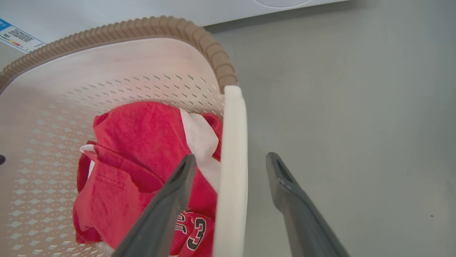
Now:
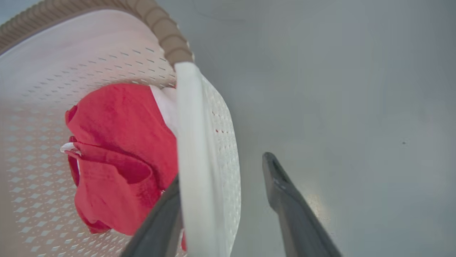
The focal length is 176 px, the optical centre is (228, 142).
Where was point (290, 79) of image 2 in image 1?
[296, 123]
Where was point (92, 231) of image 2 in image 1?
[79, 240]
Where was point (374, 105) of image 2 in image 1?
[367, 155]
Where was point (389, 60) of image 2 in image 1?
[379, 120]
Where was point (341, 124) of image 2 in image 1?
[338, 168]
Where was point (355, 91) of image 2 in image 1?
[351, 141]
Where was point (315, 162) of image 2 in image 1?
[314, 200]
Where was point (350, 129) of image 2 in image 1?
[346, 174]
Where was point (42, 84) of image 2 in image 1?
[80, 90]
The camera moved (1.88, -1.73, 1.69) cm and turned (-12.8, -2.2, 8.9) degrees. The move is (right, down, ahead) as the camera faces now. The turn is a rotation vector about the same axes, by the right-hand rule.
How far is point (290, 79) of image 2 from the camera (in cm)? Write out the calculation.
Match in image 1: (296, 123)
Lens distortion: small
With the camera's turn undone = (296, 123) rotated by (12.8, 2.2, -8.9) degrees = (301, 69)
Parallax in x = 301 - 290 = 11 px
Pixels from centre = 301 - 228 = 73 px
Depth = (focal length * move right - pixels from centre * move ahead) / parallax = (176 * 1.88 - 73 * 1.69) / 11 = (330.88 - 123.37) / 11 = 207.51 / 11 = 18.9 cm
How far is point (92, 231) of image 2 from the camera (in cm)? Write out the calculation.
Match in image 1: (79, 240)
Lens distortion: too large to triangulate
Estimated depth ≈ 22.0 cm
